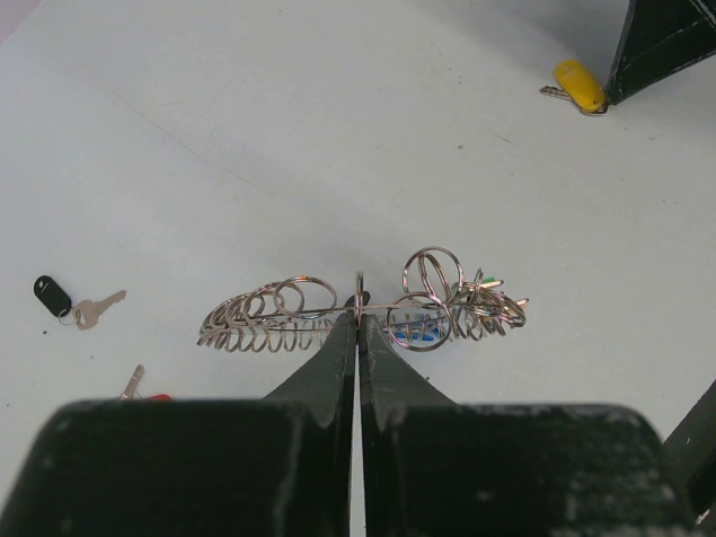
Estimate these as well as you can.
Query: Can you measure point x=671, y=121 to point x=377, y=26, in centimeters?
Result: It's about 25.6 centimeters.
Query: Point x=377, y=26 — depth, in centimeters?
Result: 39.6 centimeters or so.
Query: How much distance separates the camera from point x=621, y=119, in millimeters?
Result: The depth is 343 millimeters.
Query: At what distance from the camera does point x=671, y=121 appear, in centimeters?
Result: The camera is 33.6 centimeters from point x=671, y=121.
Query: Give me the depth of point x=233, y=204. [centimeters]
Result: Point x=233, y=204 sits about 39.0 centimeters away.
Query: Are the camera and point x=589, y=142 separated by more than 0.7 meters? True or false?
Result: False
